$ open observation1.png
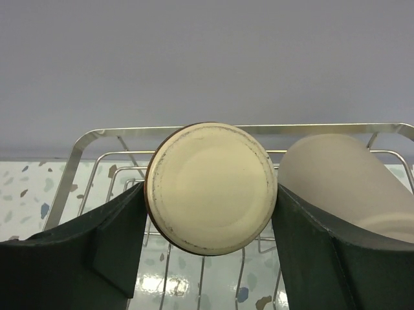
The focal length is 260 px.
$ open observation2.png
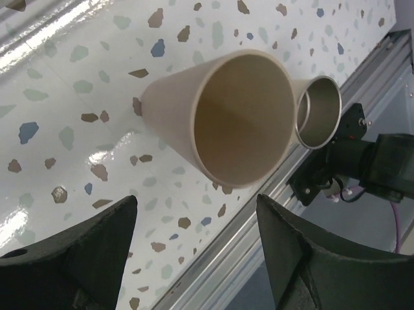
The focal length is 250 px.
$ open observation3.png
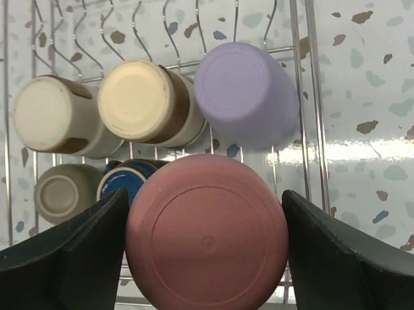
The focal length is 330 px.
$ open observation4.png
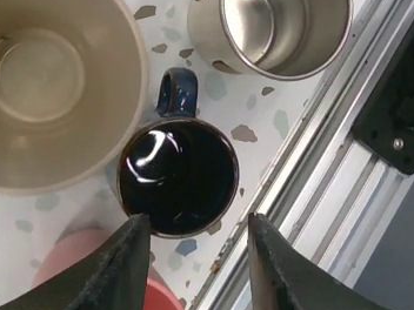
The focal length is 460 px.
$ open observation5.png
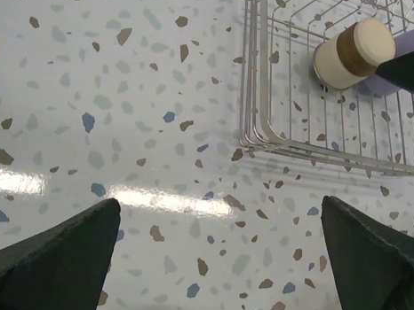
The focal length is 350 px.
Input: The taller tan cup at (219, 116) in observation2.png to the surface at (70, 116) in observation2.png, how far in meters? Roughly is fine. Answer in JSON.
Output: {"result_m": 0.13}
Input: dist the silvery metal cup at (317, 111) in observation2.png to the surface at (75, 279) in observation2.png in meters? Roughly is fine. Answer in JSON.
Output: {"result_m": 0.30}
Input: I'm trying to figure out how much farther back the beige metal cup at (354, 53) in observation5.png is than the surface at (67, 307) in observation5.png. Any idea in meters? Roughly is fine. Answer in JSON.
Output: {"result_m": 0.31}
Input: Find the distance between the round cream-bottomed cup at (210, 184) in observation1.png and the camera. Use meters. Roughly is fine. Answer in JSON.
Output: {"result_m": 0.12}
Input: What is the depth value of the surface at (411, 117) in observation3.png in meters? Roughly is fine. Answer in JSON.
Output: {"result_m": 0.30}
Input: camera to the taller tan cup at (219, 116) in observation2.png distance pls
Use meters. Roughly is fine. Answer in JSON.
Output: {"result_m": 0.24}
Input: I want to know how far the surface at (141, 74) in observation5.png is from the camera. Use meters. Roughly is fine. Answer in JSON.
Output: {"result_m": 0.41}
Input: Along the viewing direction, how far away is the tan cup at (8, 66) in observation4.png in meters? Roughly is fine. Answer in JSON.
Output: {"result_m": 0.27}
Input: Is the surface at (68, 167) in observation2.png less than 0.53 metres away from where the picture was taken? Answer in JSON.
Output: {"result": true}
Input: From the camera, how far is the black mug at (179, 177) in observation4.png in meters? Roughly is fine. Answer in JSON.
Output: {"result_m": 0.28}
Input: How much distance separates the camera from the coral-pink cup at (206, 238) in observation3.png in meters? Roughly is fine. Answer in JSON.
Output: {"result_m": 0.11}
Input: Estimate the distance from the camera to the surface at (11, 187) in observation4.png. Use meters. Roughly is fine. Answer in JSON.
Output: {"result_m": 0.16}
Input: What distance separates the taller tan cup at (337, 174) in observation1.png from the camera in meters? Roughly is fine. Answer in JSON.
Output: {"result_m": 0.16}
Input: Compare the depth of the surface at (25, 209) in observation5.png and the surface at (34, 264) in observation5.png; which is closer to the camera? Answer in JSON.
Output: {"result": "surface at (34, 264) in observation5.png"}
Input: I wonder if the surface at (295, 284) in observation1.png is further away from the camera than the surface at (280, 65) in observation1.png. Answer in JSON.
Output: {"result": false}
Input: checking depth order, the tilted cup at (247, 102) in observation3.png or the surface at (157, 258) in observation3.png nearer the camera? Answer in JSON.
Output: {"result": "surface at (157, 258) in observation3.png"}
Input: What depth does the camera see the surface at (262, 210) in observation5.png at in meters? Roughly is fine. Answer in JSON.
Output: {"result_m": 0.43}
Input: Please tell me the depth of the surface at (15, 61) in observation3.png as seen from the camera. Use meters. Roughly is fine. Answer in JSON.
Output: {"result_m": 0.44}
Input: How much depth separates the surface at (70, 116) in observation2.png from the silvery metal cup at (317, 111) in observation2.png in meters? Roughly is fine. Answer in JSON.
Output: {"result_m": 0.09}
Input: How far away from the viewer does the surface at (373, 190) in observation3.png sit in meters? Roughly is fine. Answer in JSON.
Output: {"result_m": 0.31}
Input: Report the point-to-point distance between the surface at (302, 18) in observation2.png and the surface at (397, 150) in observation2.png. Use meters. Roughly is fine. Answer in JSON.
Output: {"result_m": 0.21}
